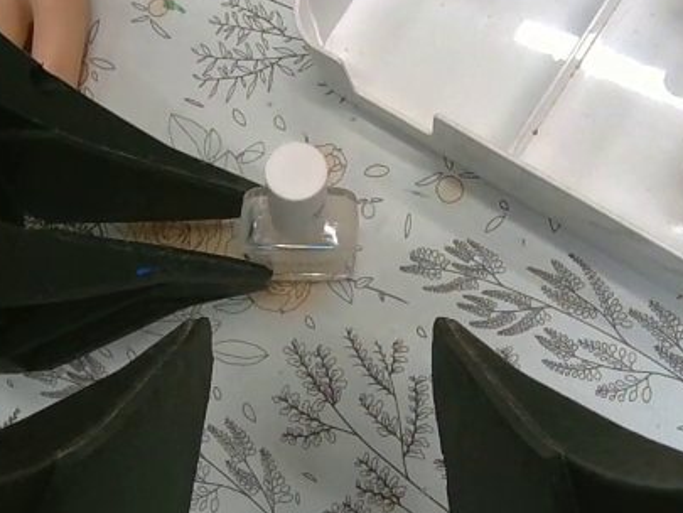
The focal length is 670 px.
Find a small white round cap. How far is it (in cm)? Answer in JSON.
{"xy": [297, 171], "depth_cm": 15.8}
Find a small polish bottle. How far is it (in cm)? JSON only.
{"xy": [297, 221], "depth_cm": 17.5}
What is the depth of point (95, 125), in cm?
17.4
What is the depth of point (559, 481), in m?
0.066
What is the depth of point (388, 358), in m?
0.218
